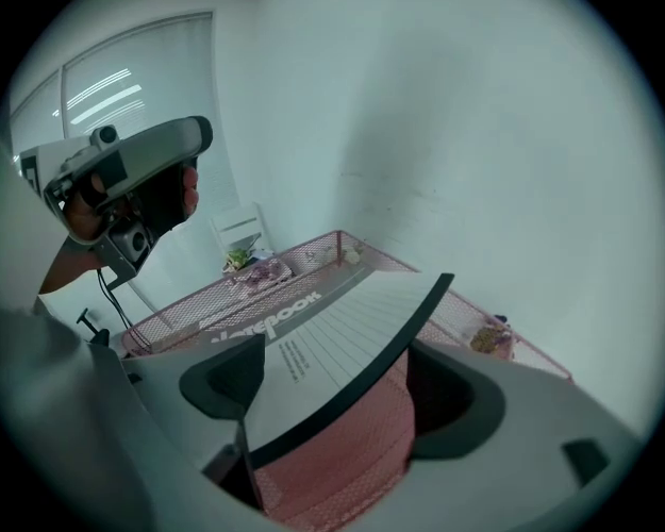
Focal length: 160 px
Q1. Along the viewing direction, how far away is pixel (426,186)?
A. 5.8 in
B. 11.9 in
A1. B.

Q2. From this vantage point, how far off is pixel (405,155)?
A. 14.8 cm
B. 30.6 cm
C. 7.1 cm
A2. B.

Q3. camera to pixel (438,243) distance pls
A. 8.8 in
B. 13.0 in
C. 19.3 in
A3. B.

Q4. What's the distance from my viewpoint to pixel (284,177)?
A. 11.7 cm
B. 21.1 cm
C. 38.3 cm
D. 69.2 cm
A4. D.

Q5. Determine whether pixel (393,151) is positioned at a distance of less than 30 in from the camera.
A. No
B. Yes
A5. B.

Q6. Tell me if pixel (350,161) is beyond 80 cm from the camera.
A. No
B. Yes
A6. A.

